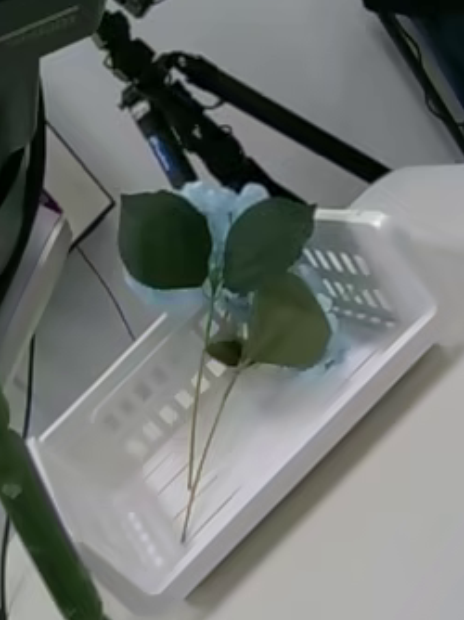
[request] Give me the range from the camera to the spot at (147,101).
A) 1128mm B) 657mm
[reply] A)
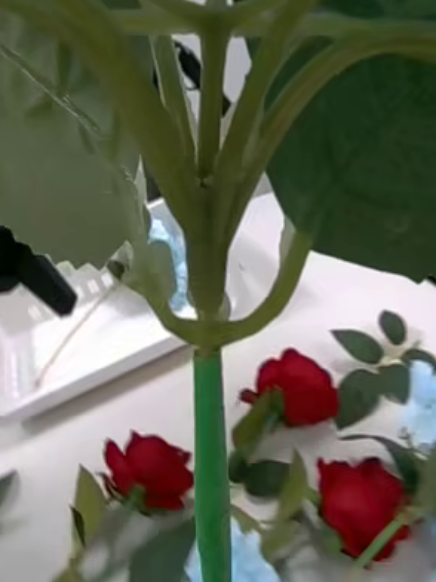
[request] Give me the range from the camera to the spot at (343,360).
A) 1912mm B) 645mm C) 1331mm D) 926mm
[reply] B)
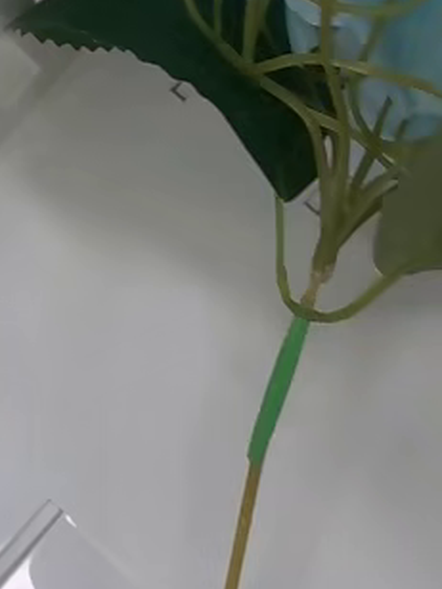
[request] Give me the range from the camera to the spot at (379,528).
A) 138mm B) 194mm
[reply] B)
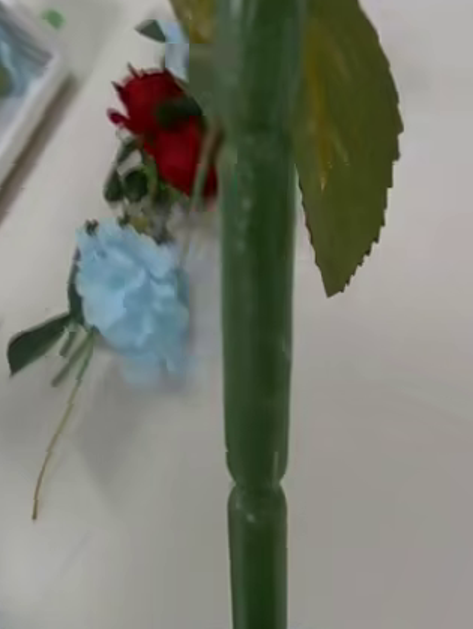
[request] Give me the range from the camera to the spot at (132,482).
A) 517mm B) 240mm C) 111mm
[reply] A)
